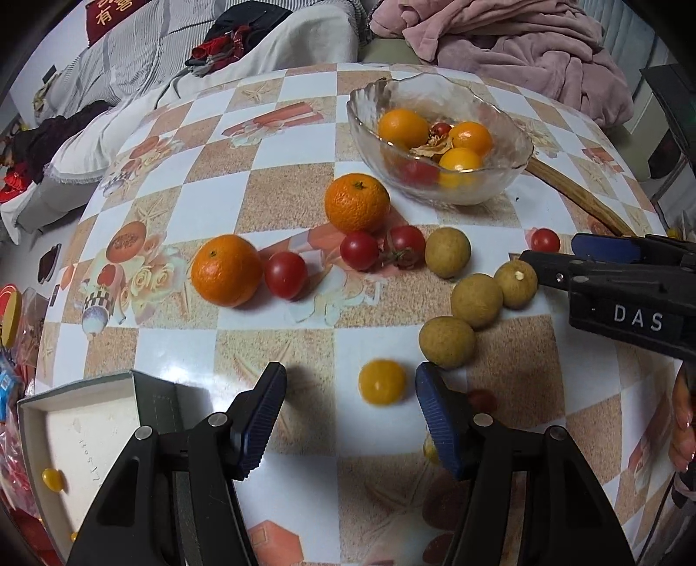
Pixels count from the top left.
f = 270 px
Trimming one side off the image so that the orange fruit seen at (225, 268) is cut out, which side goes, the right or left? left
If the orange fruit seen at (225, 268) were nudged toward the picture's centre line, which way would it travel, left or right? right
Which of the orange fruit seen at (225, 268) or the yellow cherry tomato seen at (383, 378) survives longer if the picture is cropped downward from its top? the yellow cherry tomato
